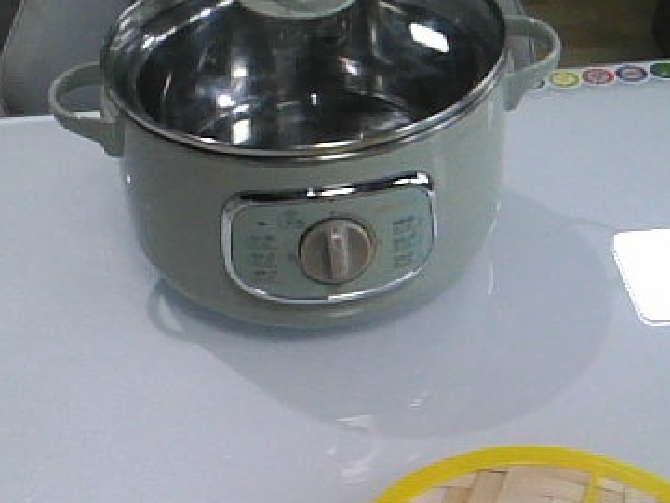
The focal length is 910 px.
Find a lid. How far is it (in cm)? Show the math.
Pixel: (375, 54)
Edges: (103, 54), (503, 54)
Apparent span = 503 − 103 = 400 px
True span ≈ 23.2 cm
Distance = focal length × true span / apparent span = 910 × 23.2 / 400 = 52.8 cm
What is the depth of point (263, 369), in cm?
56.3
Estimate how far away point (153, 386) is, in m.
0.558
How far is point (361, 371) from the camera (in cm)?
55.7
